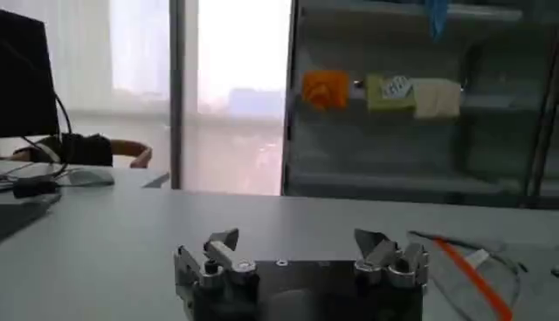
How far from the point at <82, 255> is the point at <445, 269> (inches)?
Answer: My estimate is 19.1 in.
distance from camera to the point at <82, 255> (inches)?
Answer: Roughly 14.8 in.
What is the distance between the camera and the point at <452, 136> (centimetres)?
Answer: 155.4 cm from the camera.
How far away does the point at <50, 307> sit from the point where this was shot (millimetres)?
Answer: Depth: 281 mm.
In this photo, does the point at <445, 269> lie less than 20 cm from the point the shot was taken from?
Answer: no
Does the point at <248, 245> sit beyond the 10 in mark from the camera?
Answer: yes
